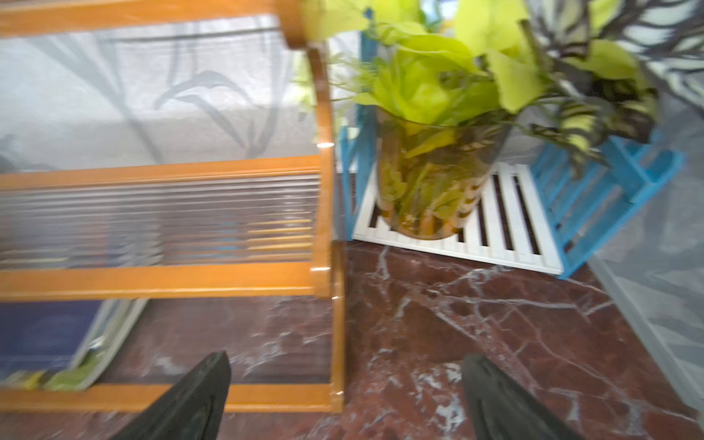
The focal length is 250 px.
depth from camera for pixel (249, 308)
(in cm) A rough figure will do. Reply in plain English.
32 centimeters from the camera.
Pixel (123, 198) vs pixel (509, 416): is the first one nearer the camera? (Y/N)
N
Pixel (440, 263) is how far from the camera (cm)? A rough figure will do. Reply in plain English.
It's about 35 centimeters away.
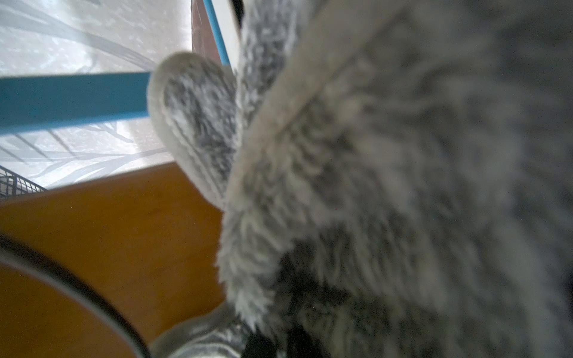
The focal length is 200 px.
depth from camera for pixel (108, 115)
(in cm) A rough figure will do. Reply in plain English.
9 centimeters from the camera.
Pixel (67, 139) vs pixel (65, 207): is the first one nearer the camera? (Y/N)
N
Pixel (281, 308) is how far from the camera (cm)? A rough figure will do. Reply in plain English.
It's about 7 centimeters away.
